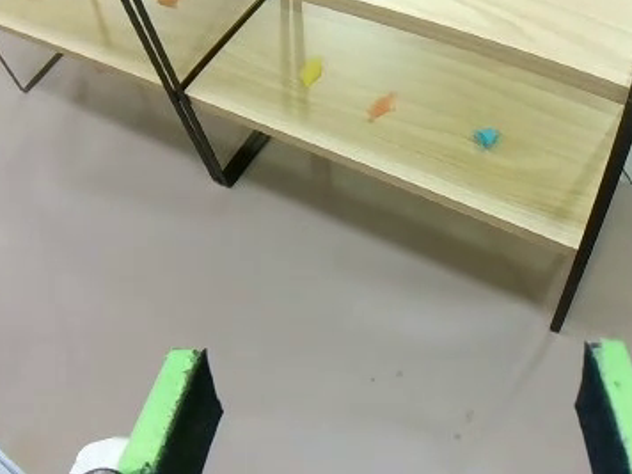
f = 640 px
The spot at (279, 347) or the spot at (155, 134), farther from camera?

The spot at (155, 134) is deeper.

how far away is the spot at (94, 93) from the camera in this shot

It's roughly 86.9 centimetres from the lens.

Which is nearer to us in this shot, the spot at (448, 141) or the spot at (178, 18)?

Going with the spot at (448, 141).

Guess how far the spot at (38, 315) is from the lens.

Around 70.4 centimetres.

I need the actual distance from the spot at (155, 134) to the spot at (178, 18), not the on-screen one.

That's roughly 18.4 centimetres.

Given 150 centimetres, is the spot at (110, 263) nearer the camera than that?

yes

